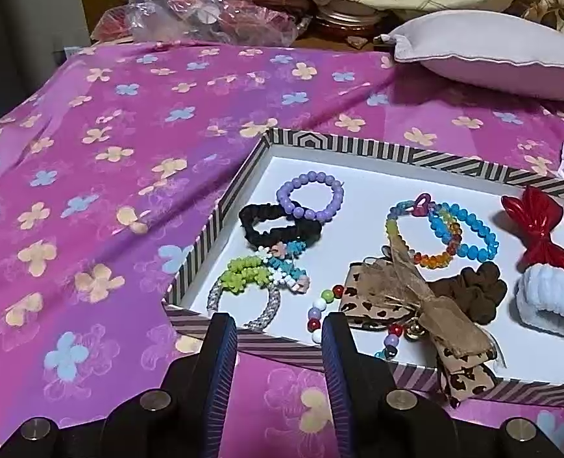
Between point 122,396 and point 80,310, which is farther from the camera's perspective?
point 80,310

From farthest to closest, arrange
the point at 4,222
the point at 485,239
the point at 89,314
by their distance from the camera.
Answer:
the point at 4,222
the point at 485,239
the point at 89,314

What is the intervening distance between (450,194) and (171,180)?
0.898 ft

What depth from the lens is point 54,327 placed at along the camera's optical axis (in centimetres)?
27.3

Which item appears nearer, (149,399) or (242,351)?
(149,399)

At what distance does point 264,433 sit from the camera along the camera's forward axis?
0.727 ft

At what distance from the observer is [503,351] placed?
24.7 centimetres

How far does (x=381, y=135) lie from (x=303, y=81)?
184mm

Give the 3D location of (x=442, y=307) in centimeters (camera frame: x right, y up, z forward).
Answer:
(9.8, -4.8, 22.7)

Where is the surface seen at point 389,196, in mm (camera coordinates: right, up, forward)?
(102, 31, 369)

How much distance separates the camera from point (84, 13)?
44.90 inches

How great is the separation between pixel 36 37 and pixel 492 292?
1714mm

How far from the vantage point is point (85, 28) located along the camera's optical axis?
1.21m

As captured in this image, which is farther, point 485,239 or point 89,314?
point 485,239

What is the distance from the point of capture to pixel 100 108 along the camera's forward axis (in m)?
0.53

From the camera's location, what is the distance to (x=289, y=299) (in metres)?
0.29

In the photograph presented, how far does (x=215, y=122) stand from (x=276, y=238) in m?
0.25

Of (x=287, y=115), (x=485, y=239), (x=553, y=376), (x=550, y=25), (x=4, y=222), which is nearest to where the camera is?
(x=553, y=376)

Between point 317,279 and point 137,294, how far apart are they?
0.464 feet

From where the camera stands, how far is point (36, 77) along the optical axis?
4.485 ft

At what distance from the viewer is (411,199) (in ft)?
1.19

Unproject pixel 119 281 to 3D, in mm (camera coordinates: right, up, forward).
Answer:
(-133, -43, 307)

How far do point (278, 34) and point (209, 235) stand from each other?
0.56 metres
